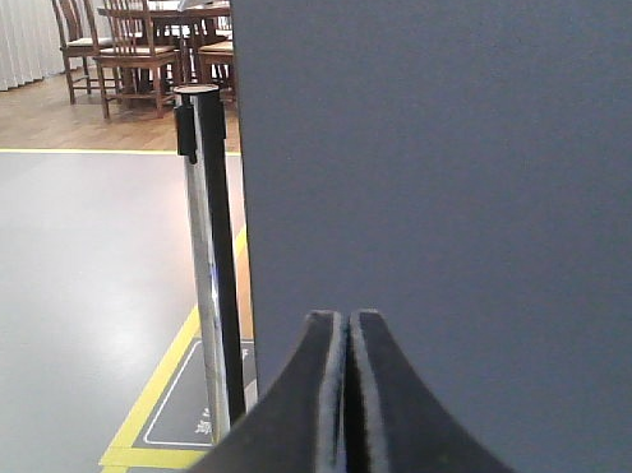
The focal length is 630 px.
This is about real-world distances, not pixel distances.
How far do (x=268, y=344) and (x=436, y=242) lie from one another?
167 millimetres

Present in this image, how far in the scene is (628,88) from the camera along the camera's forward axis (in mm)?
416

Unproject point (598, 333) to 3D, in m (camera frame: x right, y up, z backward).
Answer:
(0.219, -0.075, -0.489)

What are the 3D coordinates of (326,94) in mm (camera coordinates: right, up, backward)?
(8, 101, -448)

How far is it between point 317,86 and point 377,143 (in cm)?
6.0

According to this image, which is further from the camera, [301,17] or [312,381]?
[301,17]

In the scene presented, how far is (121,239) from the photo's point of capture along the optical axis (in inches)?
95.01

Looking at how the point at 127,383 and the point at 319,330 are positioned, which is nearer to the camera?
the point at 319,330

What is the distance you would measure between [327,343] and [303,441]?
1.08 inches

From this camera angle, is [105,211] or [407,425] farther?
[105,211]

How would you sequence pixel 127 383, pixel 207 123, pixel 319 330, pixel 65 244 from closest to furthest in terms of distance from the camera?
pixel 319 330 < pixel 207 123 < pixel 127 383 < pixel 65 244

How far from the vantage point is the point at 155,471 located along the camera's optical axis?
1394 millimetres

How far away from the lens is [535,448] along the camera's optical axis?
1.772ft

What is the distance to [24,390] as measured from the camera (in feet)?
5.453

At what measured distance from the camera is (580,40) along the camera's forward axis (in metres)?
0.410

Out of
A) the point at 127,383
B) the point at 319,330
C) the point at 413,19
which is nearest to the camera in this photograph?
the point at 319,330

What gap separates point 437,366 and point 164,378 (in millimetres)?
1258

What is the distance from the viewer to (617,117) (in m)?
0.424

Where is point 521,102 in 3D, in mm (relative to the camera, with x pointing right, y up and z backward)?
(144, 93, -430)

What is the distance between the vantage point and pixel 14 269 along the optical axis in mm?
2259

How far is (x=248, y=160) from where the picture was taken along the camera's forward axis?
0.471 metres

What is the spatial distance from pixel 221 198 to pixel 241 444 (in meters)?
0.848

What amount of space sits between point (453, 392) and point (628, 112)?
259 millimetres
